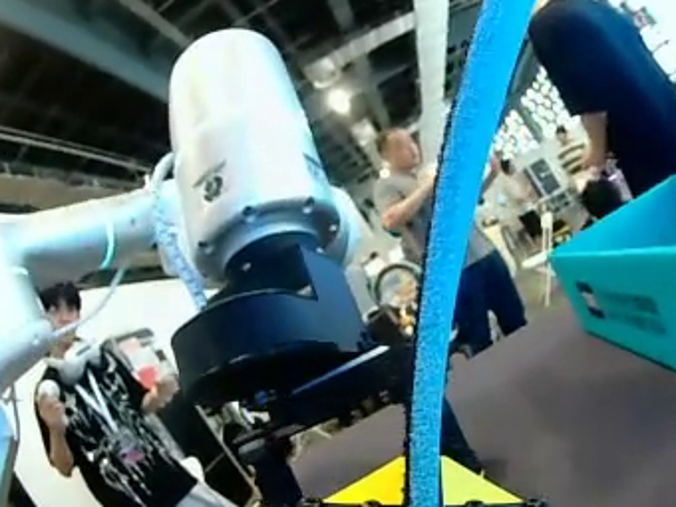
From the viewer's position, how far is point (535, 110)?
5.91 metres

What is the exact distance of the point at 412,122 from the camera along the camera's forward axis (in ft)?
23.33

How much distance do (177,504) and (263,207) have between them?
1495 millimetres

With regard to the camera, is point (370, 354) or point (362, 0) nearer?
point (370, 354)

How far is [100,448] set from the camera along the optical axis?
118.6cm

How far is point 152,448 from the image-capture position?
132.9cm

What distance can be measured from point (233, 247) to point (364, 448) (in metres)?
0.59

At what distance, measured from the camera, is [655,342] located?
0.34 m

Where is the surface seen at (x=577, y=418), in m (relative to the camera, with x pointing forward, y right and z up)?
(0.367, 0.251, -0.174)

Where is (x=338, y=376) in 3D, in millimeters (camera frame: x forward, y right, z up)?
(201, -1, -60)

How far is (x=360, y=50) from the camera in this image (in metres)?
5.26

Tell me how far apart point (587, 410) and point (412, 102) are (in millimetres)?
7062

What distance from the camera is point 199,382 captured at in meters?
0.15

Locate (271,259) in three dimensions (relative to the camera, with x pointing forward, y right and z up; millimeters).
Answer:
(226, -36, -3)

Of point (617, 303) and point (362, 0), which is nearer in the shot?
point (617, 303)

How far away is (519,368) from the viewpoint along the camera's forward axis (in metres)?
0.60

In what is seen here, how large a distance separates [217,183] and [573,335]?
59.9 centimetres

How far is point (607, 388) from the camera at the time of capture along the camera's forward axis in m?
0.38

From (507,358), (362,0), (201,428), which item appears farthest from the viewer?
(362,0)

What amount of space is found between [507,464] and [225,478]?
9.820 ft

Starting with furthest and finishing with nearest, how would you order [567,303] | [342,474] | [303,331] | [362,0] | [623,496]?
[362,0], [567,303], [342,474], [623,496], [303,331]

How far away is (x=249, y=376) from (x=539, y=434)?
0.37 meters

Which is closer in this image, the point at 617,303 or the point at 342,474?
the point at 617,303
